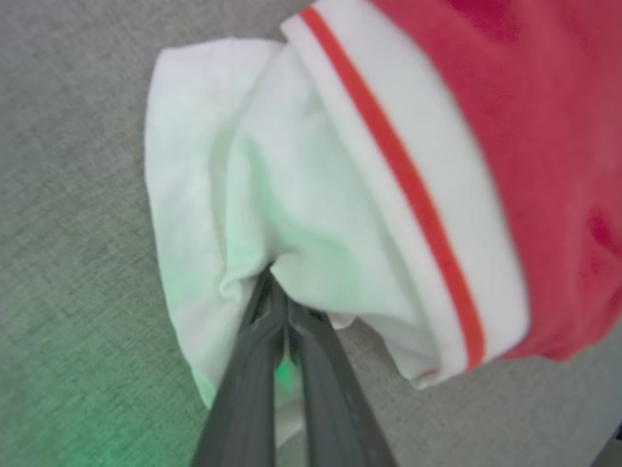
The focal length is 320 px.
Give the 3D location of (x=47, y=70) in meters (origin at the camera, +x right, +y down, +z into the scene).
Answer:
(-0.071, -0.044, 0.077)

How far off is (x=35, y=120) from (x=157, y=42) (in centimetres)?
3.9

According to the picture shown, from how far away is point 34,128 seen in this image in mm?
76

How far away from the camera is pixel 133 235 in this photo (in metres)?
0.08

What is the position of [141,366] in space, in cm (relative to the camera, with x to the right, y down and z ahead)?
(-4.5, 3.6, 8.2)

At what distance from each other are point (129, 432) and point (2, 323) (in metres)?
0.04

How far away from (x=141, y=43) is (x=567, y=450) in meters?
0.22

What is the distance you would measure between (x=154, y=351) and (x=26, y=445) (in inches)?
1.59

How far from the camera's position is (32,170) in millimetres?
75

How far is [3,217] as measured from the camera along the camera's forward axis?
0.07 metres

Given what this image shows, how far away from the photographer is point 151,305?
0.08m

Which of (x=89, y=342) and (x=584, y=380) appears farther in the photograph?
(x=584, y=380)

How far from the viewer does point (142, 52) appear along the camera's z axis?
82 mm

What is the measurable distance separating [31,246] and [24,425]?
0.152 feet

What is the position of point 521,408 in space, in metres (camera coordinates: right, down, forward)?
(0.079, 0.066, 0.124)

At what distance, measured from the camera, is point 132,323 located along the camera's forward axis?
81 mm

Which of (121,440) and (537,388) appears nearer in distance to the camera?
(121,440)

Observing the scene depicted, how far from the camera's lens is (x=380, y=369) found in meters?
0.11

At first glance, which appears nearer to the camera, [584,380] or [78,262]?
[78,262]

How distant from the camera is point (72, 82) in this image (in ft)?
0.26
